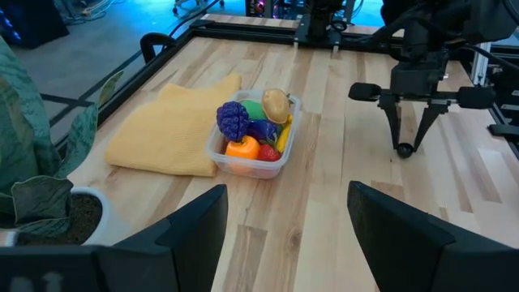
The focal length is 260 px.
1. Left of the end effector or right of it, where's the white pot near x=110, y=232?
left
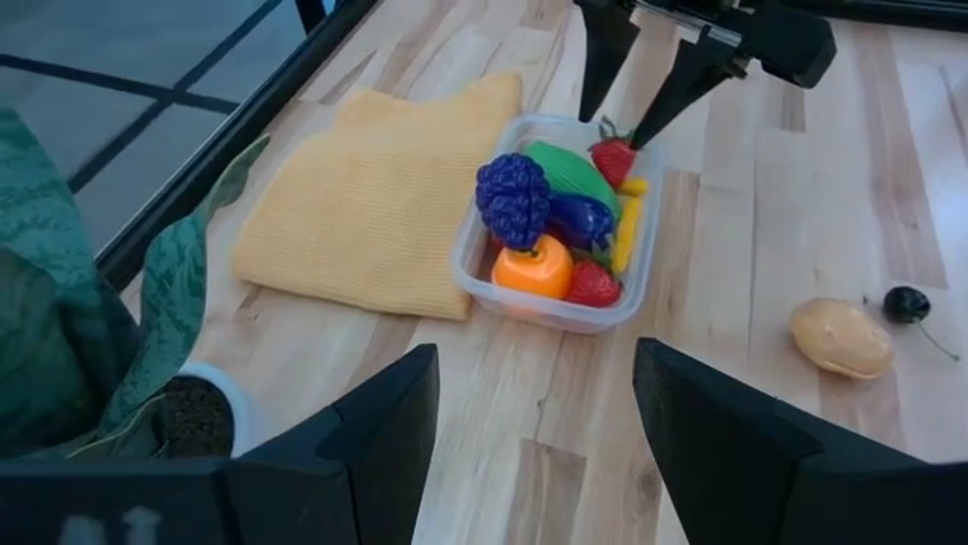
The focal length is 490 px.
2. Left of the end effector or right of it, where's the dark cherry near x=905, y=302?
right
